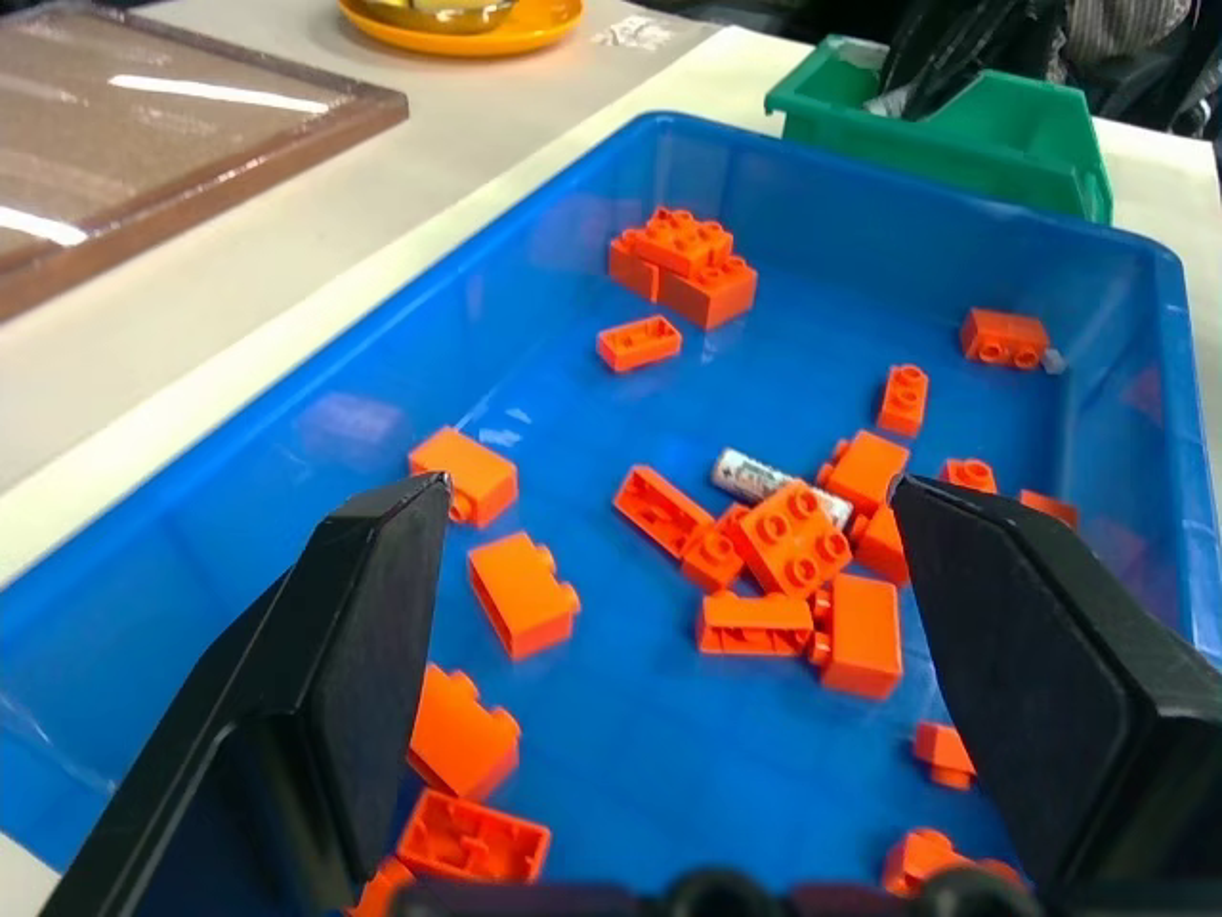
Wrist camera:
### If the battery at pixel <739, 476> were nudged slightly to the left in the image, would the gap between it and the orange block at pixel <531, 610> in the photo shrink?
Yes.

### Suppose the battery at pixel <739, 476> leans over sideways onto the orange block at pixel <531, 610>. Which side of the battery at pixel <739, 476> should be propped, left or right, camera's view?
Left.

